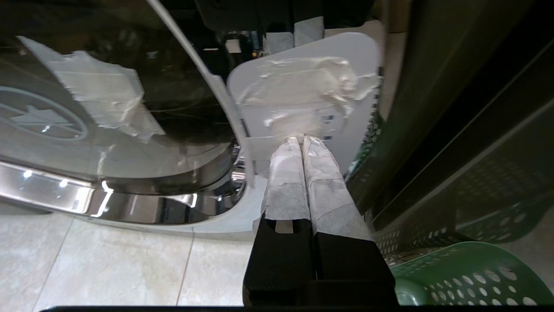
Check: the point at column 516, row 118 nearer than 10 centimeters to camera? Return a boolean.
False

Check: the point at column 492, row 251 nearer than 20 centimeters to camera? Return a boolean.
False

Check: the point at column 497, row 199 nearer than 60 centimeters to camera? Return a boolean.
True

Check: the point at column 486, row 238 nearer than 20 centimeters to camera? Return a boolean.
False

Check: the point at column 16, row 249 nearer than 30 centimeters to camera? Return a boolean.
False

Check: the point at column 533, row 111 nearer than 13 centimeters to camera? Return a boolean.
False

